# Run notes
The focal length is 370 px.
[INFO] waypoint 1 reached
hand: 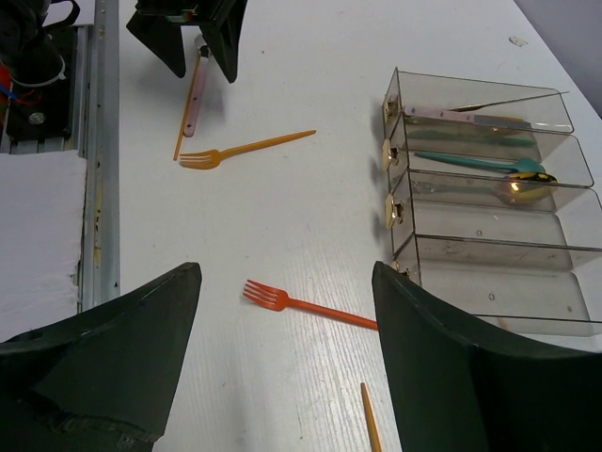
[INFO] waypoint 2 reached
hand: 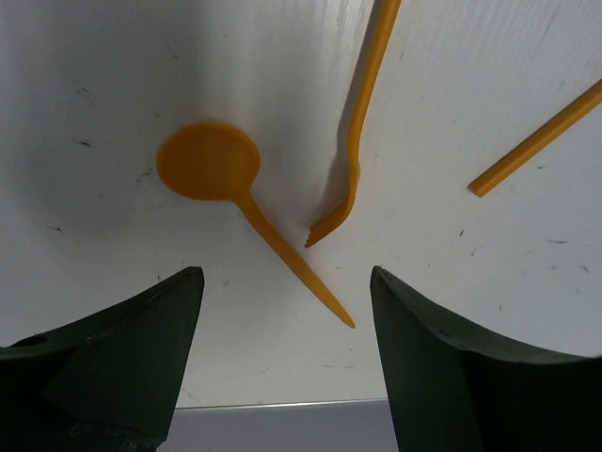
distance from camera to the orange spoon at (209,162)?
156 mm.
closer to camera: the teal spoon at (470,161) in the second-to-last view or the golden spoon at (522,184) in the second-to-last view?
The golden spoon.
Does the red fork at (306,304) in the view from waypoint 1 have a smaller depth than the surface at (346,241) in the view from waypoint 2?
No.
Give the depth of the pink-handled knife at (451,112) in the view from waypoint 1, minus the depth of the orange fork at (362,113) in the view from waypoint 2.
309 mm.
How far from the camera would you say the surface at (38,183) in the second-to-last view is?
418 mm.
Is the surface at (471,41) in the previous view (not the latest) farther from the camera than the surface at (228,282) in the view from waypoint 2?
Yes.
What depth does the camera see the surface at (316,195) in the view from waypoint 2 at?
183 mm.
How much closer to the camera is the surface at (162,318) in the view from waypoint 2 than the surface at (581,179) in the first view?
329 mm.
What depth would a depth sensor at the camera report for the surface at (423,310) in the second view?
96 mm.
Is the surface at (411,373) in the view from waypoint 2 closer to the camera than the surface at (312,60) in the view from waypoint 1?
Yes.
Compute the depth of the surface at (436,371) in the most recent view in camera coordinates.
77 mm.
